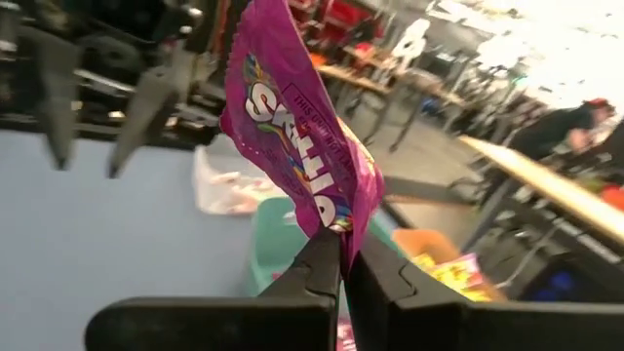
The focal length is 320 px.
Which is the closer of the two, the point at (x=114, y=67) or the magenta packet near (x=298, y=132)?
the magenta packet near (x=298, y=132)

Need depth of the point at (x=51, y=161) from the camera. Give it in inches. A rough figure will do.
18 in

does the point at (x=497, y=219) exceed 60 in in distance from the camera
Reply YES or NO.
YES

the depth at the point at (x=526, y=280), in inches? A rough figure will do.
90 in

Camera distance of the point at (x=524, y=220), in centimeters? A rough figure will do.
252 cm

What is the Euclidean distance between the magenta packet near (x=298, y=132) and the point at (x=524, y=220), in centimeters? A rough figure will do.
297 cm

